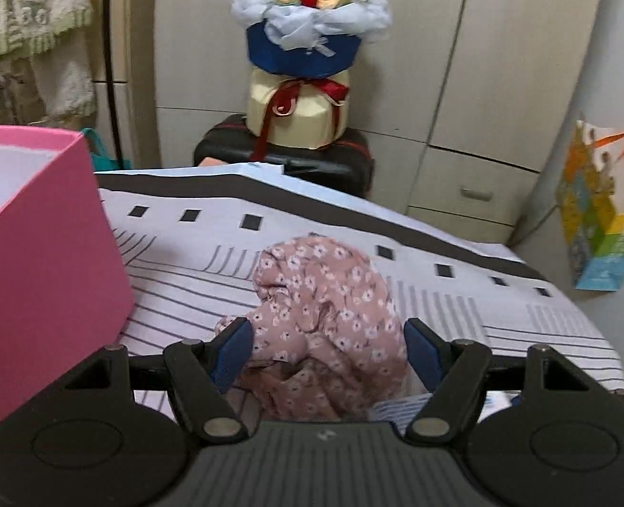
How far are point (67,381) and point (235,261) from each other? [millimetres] 180mm
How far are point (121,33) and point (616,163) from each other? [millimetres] 1208mm
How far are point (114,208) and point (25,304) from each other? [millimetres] 207mm
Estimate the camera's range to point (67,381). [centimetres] 6.7cm
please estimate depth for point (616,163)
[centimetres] 37.9cm
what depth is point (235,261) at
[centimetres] 24.6cm
